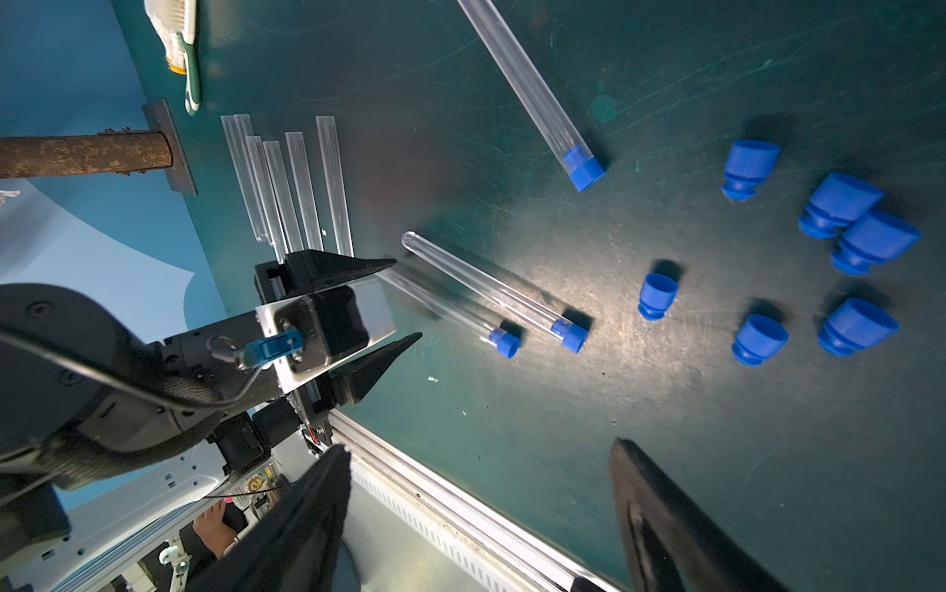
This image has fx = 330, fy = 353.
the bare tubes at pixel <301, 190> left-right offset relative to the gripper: 7.5 in to the left
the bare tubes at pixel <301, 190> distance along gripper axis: 11.7 in
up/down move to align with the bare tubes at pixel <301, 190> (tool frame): 0.2 in up
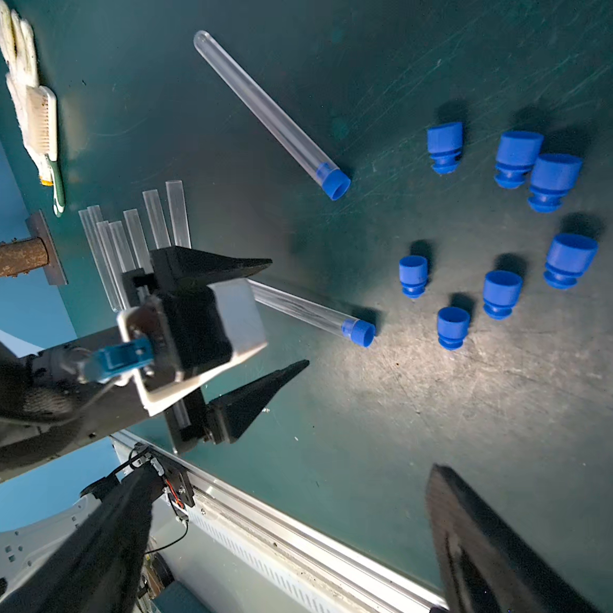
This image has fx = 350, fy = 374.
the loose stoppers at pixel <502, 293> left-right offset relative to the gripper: 4.1 in to the right
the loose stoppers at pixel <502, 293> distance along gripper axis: 3.5 in
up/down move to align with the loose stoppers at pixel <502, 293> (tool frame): 0.5 in up
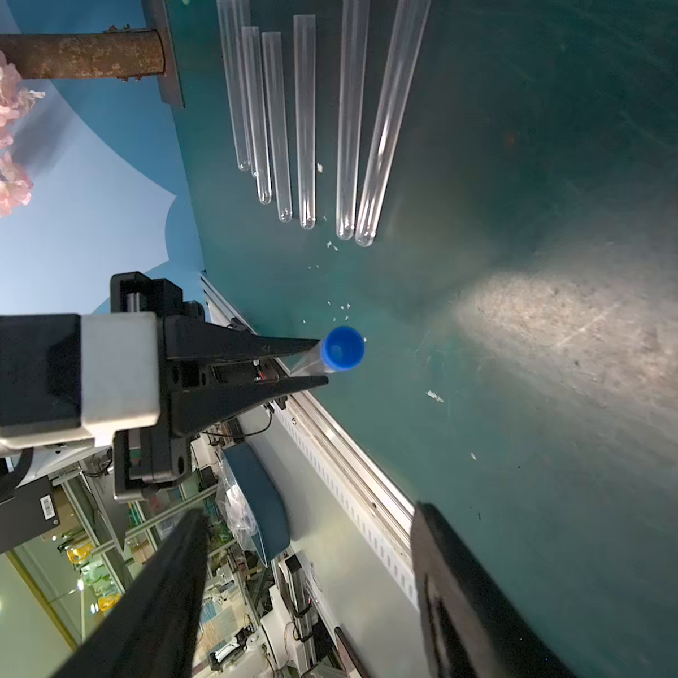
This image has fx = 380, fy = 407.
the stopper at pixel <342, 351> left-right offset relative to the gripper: 0.7 in to the right
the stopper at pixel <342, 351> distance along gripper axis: 3.6 in
